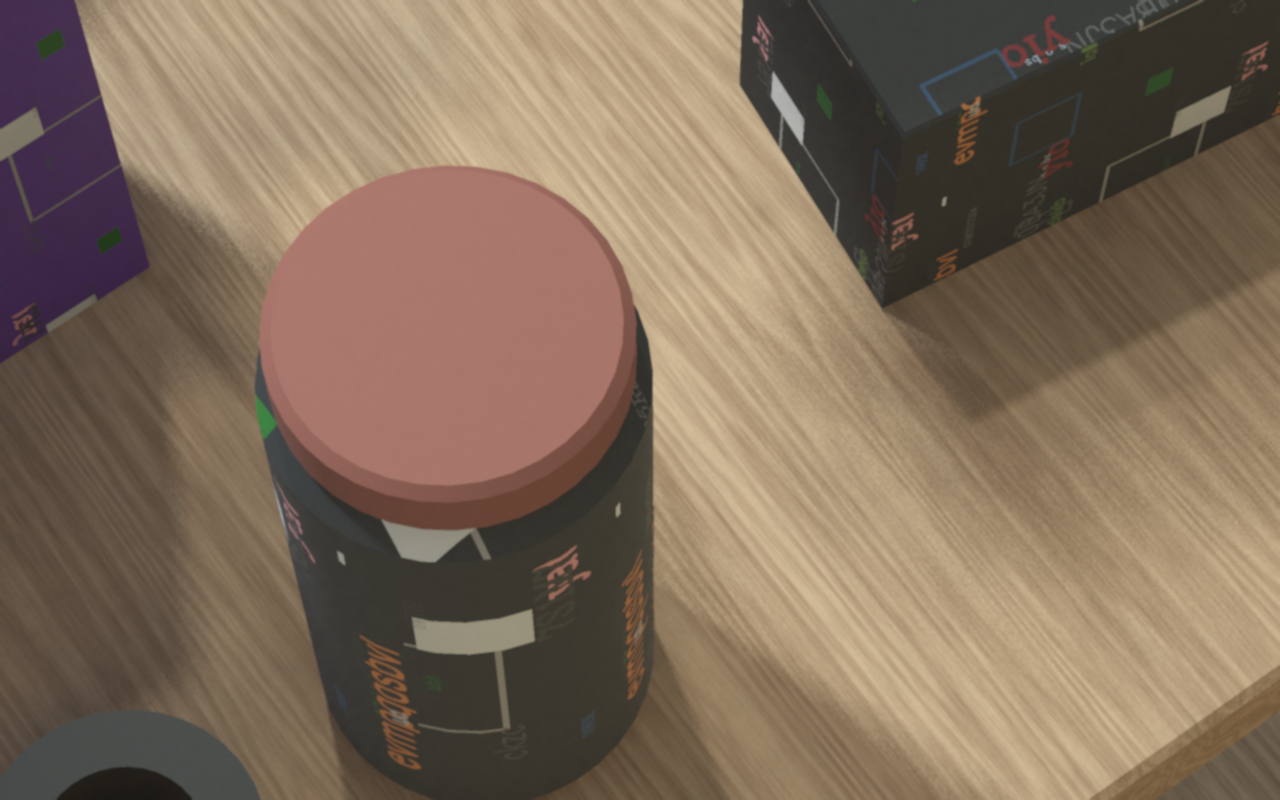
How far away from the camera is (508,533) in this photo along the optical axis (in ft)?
1.85

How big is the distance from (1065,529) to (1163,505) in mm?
20

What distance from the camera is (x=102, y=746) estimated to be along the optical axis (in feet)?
2.18

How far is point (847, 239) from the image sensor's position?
723 millimetres

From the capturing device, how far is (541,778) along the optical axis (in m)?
0.66

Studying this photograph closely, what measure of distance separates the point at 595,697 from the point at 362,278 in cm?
11.4

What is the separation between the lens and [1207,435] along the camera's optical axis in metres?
0.71

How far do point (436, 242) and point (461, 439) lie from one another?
35 mm

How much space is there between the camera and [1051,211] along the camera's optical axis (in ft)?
2.38

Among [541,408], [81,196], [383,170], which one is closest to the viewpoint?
[541,408]

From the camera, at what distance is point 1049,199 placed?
0.72 metres

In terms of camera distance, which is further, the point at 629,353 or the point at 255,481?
the point at 255,481

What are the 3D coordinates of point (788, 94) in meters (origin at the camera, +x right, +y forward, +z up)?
(0.030, 0.716, 0.062)

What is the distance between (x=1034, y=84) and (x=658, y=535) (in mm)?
117

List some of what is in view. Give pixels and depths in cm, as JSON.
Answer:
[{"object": "jar", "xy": [465, 478], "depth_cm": 54.9}]

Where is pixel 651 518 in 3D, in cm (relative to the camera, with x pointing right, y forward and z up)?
(0.2, 61.8, -2.1)

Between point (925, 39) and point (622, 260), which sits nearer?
point (925, 39)

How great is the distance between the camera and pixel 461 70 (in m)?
0.75
